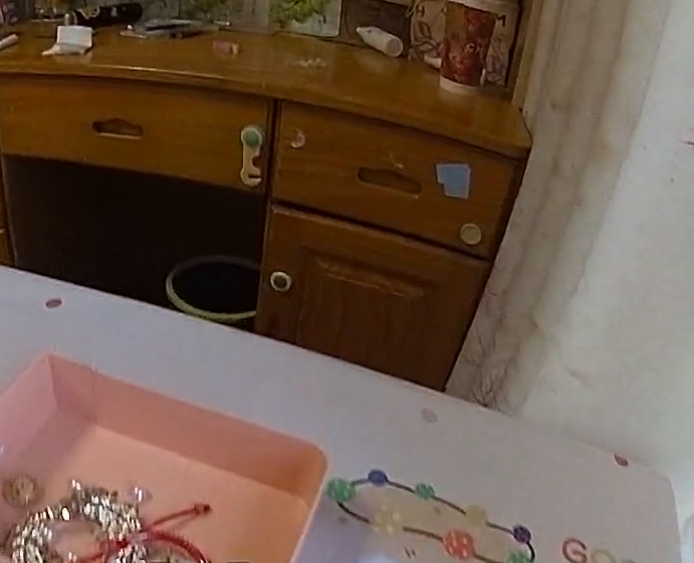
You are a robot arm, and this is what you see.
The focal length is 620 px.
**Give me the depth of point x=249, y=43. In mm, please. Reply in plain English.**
The camera sees point x=249, y=43 at a depth of 1070mm.

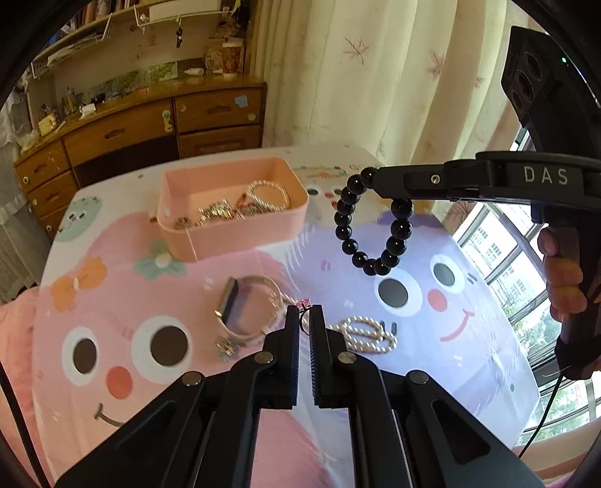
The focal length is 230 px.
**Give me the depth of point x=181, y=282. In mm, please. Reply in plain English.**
The camera sees point x=181, y=282 at a depth of 225mm.

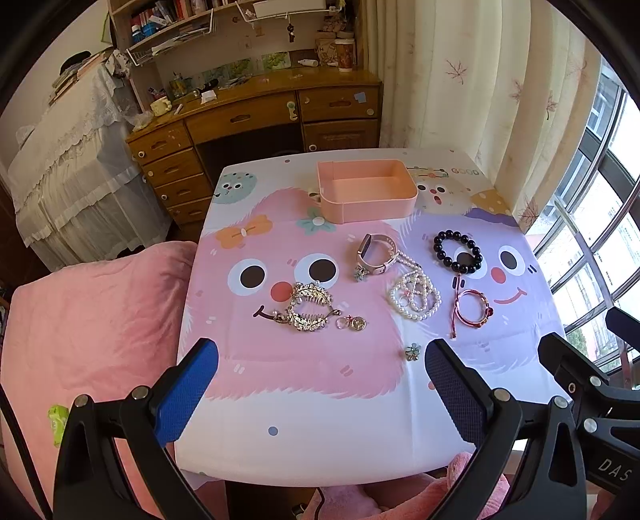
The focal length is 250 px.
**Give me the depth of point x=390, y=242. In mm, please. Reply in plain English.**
The camera sees point x=390, y=242 at a depth of 386mm.

